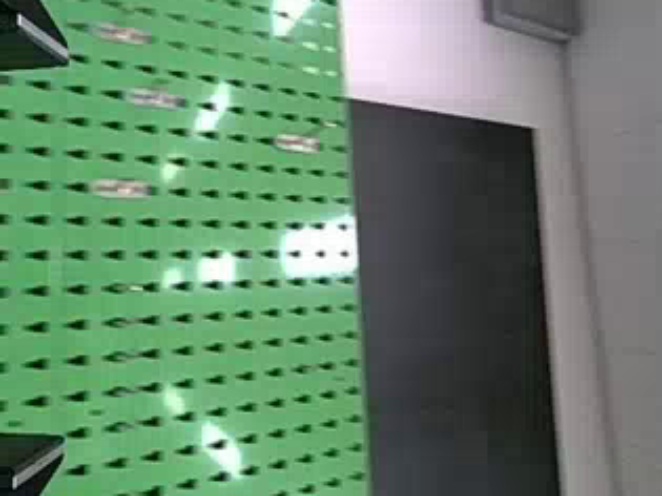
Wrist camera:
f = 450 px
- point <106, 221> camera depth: 647 mm.
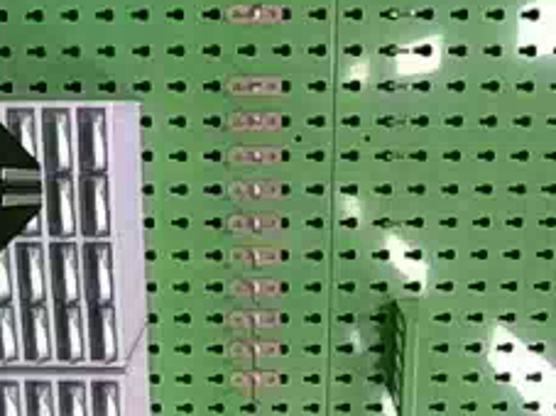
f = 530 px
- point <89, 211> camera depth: 626 mm.
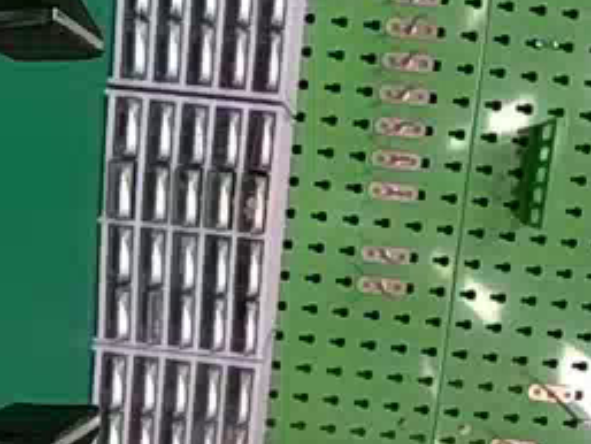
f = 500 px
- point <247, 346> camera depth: 657 mm.
